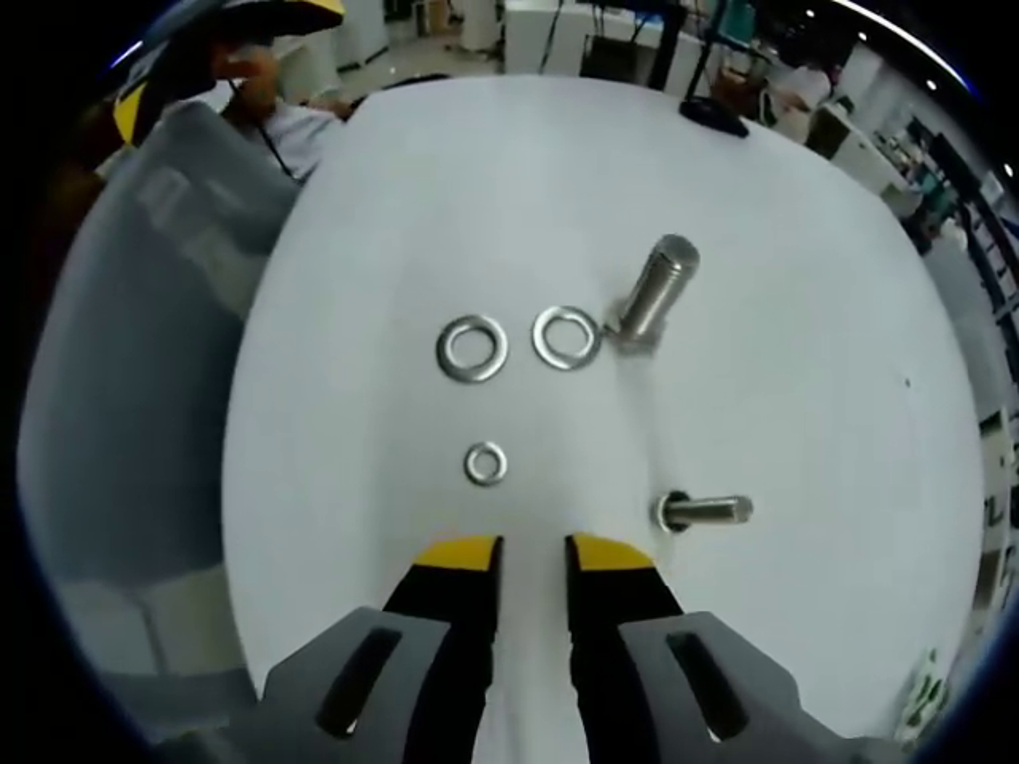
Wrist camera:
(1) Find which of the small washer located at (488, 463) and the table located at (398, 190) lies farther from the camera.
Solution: The table lies farther out.
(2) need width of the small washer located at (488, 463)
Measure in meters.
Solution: My estimate is 0.019 meters.
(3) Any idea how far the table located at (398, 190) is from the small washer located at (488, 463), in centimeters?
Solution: Somewhere around 20.9 centimeters.
